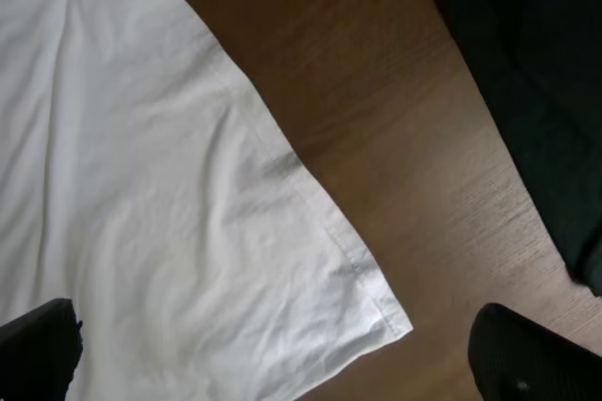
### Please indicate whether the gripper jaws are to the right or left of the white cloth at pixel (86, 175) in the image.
right

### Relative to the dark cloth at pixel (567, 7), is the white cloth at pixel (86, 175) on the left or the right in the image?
left

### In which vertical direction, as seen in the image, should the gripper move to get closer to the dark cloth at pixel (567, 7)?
up

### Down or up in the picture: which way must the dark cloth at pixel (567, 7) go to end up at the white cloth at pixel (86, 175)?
down

